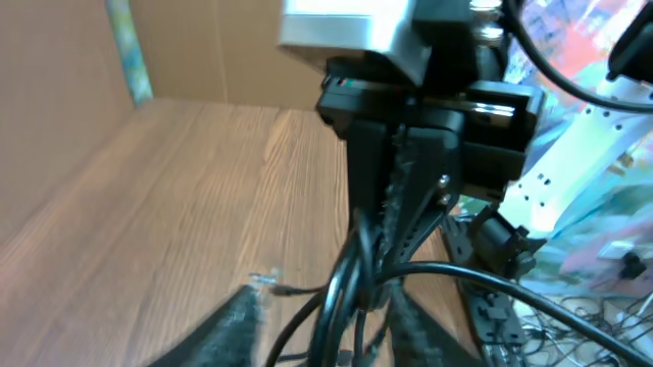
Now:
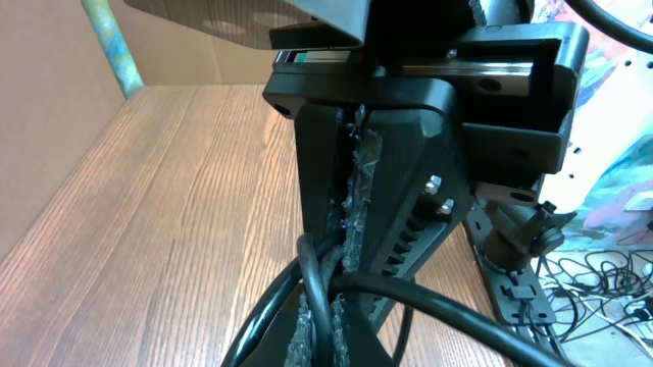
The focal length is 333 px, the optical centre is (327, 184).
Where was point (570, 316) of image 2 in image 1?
[544, 358]
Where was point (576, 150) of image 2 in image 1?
[547, 181]
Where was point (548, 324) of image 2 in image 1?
[518, 345]
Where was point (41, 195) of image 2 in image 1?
[44, 189]
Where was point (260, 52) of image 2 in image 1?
[268, 78]
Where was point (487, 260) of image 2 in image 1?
[465, 283]
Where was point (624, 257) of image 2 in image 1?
[597, 304]
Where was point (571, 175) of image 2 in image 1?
[542, 203]
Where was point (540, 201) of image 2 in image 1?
[513, 226]
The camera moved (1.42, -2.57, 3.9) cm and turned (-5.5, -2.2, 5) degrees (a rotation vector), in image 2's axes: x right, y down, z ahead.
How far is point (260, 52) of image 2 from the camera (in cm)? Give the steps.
In image 1: (268, 78)
Lens distortion: small
Corrected for the turn = (268, 78) rotated by (5.5, 2.2, -5) degrees = (269, 48)
Shift in x = 269 - 260 = 9 px, too small to triangulate
Estimated depth ~ 83.2 cm
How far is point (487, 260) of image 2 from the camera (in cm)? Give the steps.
In image 1: (465, 283)
Lens distortion: small
Corrected for the turn = (465, 283) rotated by (5.5, 2.2, -5) degrees = (484, 238)
Shift in y = 238 - 260 = -22 px
Pixels from centre = 238 - 184 = 54 px
Depth = (focal length * move down - pixels from centre * move ahead) / shift = (333 * (-2.57) - 54 * 3.9) / (-22) = (-855.81 - 210.6) / (-22) = -1066.41 / (-22) = 48.5 cm
